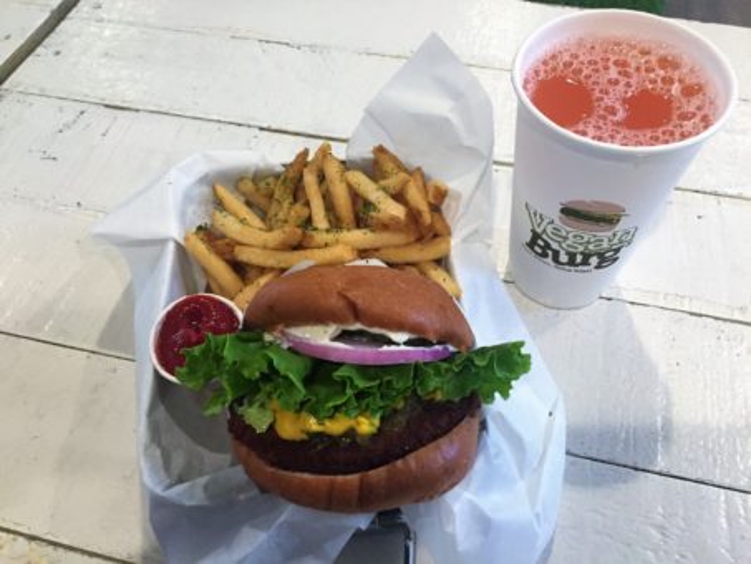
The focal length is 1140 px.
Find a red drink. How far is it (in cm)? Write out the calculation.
Location: (622, 90)
Opposite edges: (524, 77), (717, 105)
Size in pixels = √((717 - 524)² + (105 - 77)²) = 195 px
Real size ≈ 8.4 cm
Distance from the camera = focal length · real size / size in pixels = 1140 · 8.4 / 195 = 49.1 cm
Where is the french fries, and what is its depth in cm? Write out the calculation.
Location: (324, 223)
Opposite edges: (184, 239), (440, 209)
Size in pixels = √((440 - 184)² + (239 - 209)²) = 258 px
Real size ≈ 12.4 cm
Distance from the camera = focal length · real size / size in pixels = 1140 · 12.4 / 258 = 54.8 cm
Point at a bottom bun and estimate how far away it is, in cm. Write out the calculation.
Location: (375, 481)
Opposite edges: (262, 488), (471, 461)
Size in pixels = √((471 - 262)² + (488 - 461)²) = 211 px
Real size ≈ 8.5 cm
Distance from the camera = focal length · real size / size in pixels = 1140 · 8.5 / 211 = 45.9 cm
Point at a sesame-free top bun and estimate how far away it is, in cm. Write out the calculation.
Location: (360, 302)
Opposite edges: (256, 296), (461, 312)
Size in pixels = √((461 - 256)² + (312 - 296)²) = 206 px
Real size ≈ 8.6 cm
Distance from the camera = focal length · real size / size in pixels = 1140 · 8.6 / 206 = 47.6 cm
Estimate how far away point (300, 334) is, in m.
0.48
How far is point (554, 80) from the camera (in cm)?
50.0
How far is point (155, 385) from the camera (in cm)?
51.1
